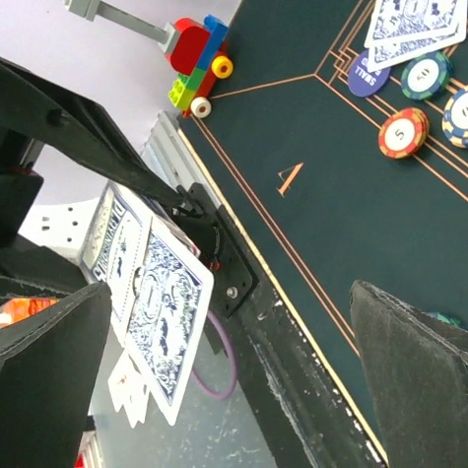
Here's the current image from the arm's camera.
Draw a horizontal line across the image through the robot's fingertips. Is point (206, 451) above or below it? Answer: below
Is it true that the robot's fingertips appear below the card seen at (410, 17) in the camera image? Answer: yes
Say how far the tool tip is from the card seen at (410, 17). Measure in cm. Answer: 35.9 centimetres
